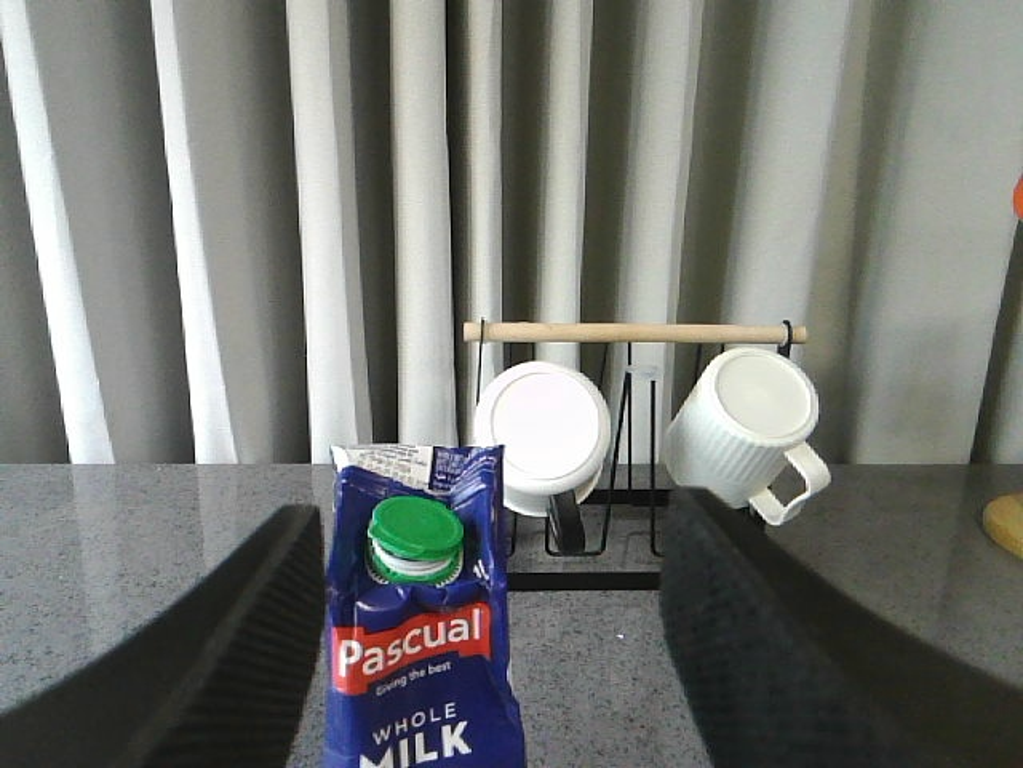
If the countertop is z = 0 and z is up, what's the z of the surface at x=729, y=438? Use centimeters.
12.5
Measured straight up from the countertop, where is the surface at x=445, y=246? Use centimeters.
20.5
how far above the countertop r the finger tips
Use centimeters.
25.3
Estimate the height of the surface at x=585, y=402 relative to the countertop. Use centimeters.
14.7
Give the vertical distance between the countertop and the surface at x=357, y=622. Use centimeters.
17.2
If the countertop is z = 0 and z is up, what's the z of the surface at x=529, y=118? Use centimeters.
31.0
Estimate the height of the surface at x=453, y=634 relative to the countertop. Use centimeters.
16.0
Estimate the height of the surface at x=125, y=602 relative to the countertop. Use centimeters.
0.0
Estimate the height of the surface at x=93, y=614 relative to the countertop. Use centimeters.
0.0
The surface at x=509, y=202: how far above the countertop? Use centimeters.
24.1
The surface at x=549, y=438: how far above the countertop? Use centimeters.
12.7
